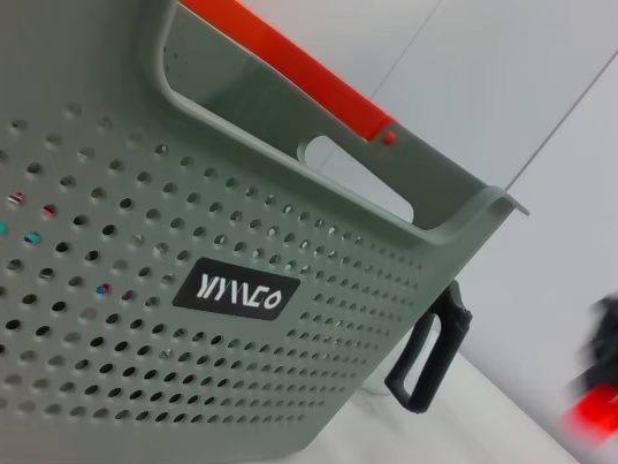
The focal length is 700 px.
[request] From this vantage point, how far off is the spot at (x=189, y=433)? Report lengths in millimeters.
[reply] 302 millimeters.
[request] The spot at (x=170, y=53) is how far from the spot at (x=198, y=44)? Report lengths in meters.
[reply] 0.021 meters.
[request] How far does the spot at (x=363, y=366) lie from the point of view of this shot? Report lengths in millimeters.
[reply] 376 millimeters.
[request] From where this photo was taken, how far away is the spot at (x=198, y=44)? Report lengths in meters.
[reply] 0.481 meters.
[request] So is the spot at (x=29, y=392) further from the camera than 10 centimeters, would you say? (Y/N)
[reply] Y.
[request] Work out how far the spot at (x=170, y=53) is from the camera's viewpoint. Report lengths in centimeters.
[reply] 47.4 centimeters.
